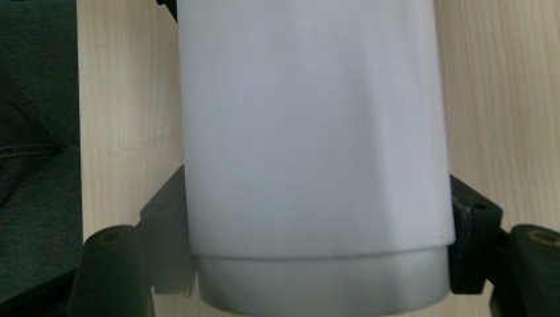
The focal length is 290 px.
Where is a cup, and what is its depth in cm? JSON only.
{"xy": [311, 132], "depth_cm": 6.4}
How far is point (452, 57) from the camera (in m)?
0.210
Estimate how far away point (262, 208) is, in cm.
6.5
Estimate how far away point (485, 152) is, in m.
0.204
